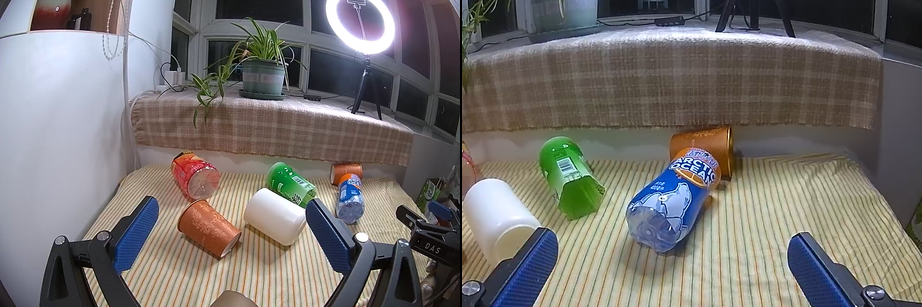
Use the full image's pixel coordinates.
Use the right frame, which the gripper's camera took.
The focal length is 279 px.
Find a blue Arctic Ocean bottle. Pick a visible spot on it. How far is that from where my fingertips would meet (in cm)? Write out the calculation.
Where the fingertips would meet: pixel (672, 224), depth ≈ 12.9 cm
Blue Arctic Ocean bottle: pixel (673, 202), depth ≈ 25.4 cm
Forward = object depth - fingertip depth = 25.4 - 12.9 = 12.5 cm
Right of the fingertips ≈ 0.2 cm
Down from the fingertips ≈ 1.3 cm
Straight-line distance = √(forward² + right² + down²) = √(12.5² + 0.2² + 1.3²) = 12.6 cm
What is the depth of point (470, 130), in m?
0.40
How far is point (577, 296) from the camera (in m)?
0.22
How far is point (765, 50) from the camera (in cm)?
34.5
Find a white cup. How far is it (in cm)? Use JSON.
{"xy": [499, 219], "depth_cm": 21.1}
